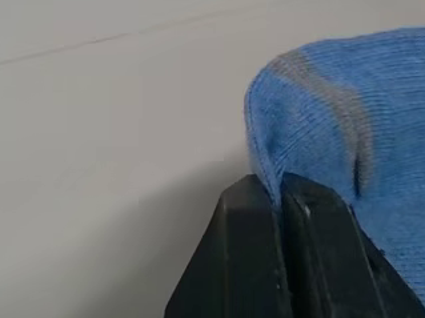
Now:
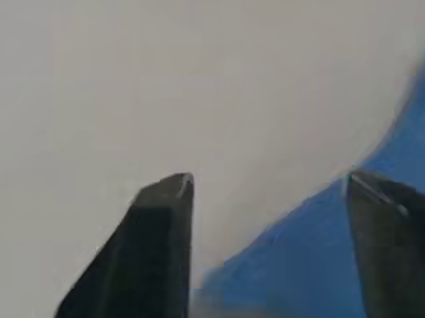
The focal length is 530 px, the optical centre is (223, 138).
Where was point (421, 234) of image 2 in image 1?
on the gripper
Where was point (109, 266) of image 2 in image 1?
on the gripper
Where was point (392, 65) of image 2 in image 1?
out of view
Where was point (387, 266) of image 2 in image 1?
on the gripper
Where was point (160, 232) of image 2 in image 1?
on the gripper
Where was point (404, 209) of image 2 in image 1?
on the gripper
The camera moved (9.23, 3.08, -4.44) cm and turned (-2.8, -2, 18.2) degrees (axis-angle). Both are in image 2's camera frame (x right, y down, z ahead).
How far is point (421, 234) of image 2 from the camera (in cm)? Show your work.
In image 1: it moves with the camera, so can't triangulate
Depth ~ 7.0 cm
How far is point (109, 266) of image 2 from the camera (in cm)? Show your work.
In image 1: it moves with the camera, so can't triangulate
Depth ~ 6.8 cm
